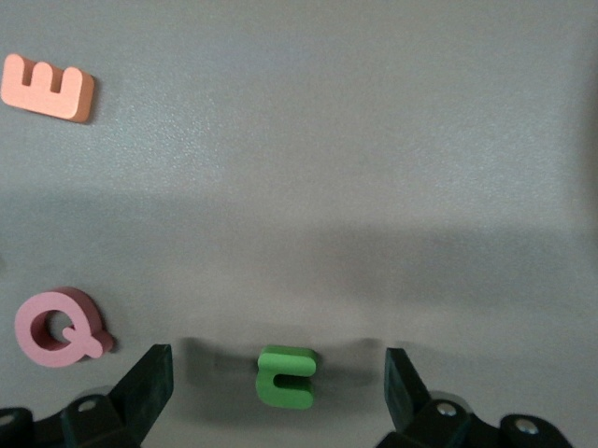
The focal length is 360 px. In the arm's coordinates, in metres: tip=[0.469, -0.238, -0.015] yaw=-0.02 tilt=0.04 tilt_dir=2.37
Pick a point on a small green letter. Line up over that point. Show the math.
Small green letter: pixel (287, 375)
Going straight down, the gripper lands at: (279, 364)
Offset right in the picture ~ 0.004 m
Offset up in the picture ~ -0.001 m
Picture right, in the arm's axes = (cos(yaw), sin(yaw)) = (cos(-0.02), sin(-0.02)) = (1.000, -0.020)
Picture up, in the arm's axes = (-sin(yaw), cos(yaw)) = (0.020, 1.000)
Move = offset right * picture right + offset up * picture up = 0.004 * (1.000, -0.020) + (-0.001) * (0.020, 1.000) = (0.004, -0.001) m
Goal = tip + move = (0.469, -0.238) + (0.004, -0.001) = (0.473, -0.239) m
Length of the move = sqrt(0.004**2 + (-0.001)**2) = 0.004 m
Lined up before moving (within 0.02 m)? 0.004 < 0.02, so yes
